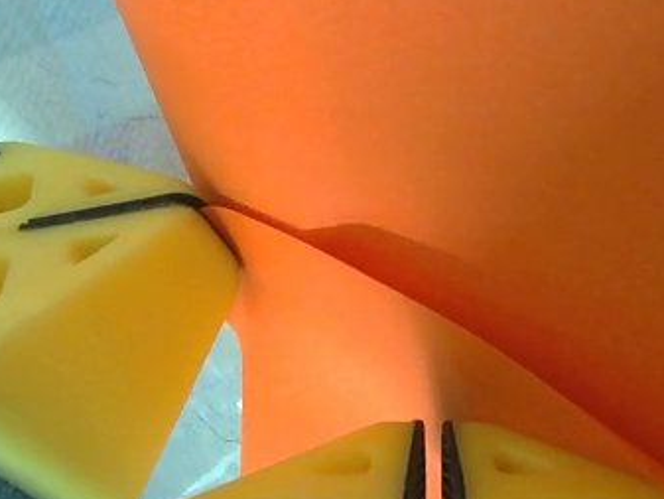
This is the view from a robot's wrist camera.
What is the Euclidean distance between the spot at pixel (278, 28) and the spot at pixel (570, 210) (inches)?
1.4 inches
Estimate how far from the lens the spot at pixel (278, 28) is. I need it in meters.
0.078 meters
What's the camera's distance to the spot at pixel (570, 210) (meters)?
0.059 meters
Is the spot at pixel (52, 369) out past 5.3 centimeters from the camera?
yes
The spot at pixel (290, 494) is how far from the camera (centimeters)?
7.5 centimeters
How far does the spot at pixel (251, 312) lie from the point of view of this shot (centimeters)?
11.6 centimeters
